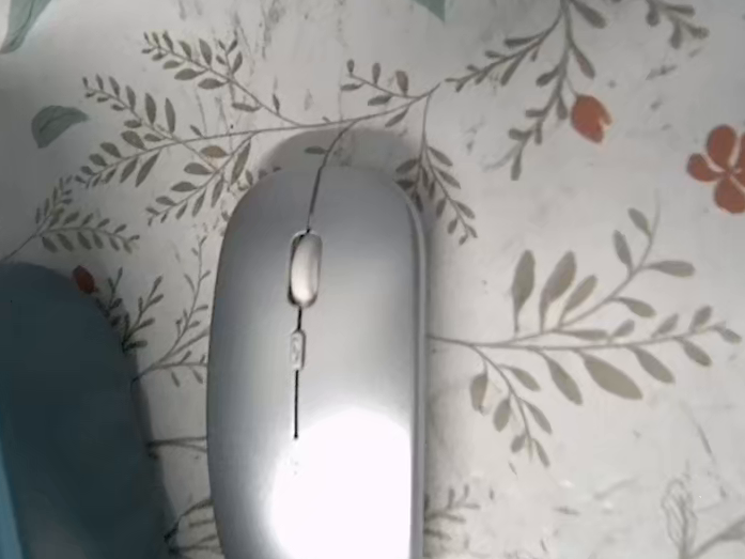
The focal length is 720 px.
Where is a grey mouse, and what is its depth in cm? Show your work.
Pixel: (314, 405)
Opposite edges: (207, 398), (422, 401)
Apparent size = √((422 − 207)² + (401 − 398)²) = 215 px
True size ≈ 5.6 cm
Depth = focal length × true size ÷ apparent size = 720 × 5.6 ÷ 215 = 18.8 cm
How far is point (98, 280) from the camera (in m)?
0.229
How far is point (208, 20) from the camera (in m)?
0.211
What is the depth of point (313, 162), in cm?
19.9
